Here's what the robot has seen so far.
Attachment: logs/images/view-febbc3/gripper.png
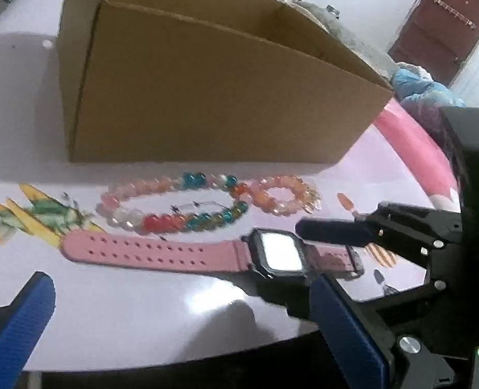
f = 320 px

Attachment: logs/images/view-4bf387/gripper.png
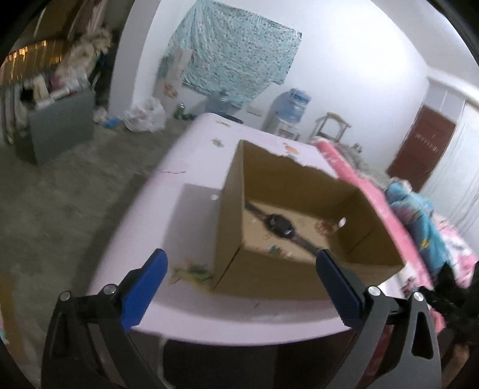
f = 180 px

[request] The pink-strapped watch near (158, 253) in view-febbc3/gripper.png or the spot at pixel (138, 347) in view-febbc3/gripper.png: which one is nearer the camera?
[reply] The spot at pixel (138, 347) in view-febbc3/gripper.png
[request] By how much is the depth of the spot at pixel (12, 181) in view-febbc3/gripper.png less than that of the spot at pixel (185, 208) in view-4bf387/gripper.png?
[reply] 12.0 centimeters
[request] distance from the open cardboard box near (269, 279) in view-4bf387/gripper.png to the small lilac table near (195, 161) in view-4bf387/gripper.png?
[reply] 30.1 centimeters
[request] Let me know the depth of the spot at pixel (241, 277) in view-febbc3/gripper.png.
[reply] 20.4 centimeters
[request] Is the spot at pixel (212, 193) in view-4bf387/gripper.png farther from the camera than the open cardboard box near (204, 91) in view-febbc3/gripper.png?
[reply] Yes
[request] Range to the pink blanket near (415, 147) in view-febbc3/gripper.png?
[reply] 50.3 centimeters
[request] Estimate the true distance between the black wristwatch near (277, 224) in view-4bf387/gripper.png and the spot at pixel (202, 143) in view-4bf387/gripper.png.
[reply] 29.7 centimeters
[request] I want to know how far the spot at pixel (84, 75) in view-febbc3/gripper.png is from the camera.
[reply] 14.9 centimeters
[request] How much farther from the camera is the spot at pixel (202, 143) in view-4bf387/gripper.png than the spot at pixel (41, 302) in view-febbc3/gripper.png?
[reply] 37.8 centimeters
